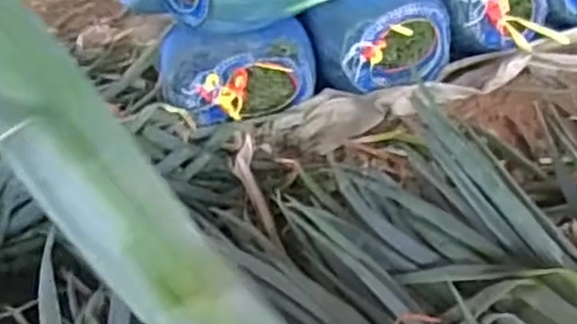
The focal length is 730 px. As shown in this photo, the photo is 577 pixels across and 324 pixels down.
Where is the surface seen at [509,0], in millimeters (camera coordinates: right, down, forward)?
(562, -412, 1797)

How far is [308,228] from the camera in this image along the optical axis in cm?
118.9

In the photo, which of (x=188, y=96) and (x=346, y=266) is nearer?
(x=346, y=266)

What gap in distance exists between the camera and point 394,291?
3.305 feet

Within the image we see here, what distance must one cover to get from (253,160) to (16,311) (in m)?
0.592

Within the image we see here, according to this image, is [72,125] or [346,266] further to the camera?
[346,266]

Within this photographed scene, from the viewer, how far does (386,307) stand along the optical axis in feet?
3.264

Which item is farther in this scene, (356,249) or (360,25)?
(360,25)

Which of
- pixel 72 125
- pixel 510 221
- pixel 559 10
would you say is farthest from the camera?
pixel 559 10

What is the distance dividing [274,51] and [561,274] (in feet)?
2.956

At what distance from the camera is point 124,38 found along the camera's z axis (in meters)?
2.426

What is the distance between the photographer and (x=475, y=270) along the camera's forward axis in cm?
97.1

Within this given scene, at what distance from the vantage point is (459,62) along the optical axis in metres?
1.879

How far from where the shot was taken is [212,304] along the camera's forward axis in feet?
1.039

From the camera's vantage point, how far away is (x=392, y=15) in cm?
164.5

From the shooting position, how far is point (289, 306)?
983 millimetres

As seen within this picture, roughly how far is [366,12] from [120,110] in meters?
0.655

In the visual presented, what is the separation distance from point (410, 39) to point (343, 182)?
1.934ft

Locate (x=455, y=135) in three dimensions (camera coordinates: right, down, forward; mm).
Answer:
(263, -42, 1130)

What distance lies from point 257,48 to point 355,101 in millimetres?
274

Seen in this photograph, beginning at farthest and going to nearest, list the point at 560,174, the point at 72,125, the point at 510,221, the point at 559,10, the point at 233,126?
the point at 559,10 > the point at 233,126 > the point at 560,174 > the point at 510,221 > the point at 72,125

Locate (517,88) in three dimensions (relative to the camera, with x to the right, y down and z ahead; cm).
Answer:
(55.5, -17.8, 172.4)

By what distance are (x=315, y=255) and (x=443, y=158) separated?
10.24 inches
